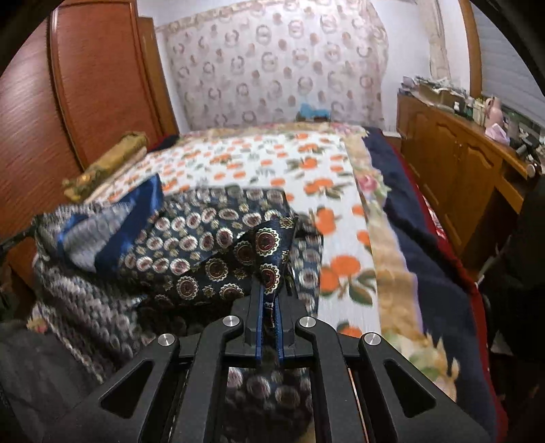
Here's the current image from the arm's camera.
Looking through the camera, the spot at pixel 313,52 is about 1.4 metres away.
The spot at pixel 390,112 lies at roughly 1.7 metres from the camera.
The distance between the lens and the spot at pixel 208,80 is 1.8 metres.
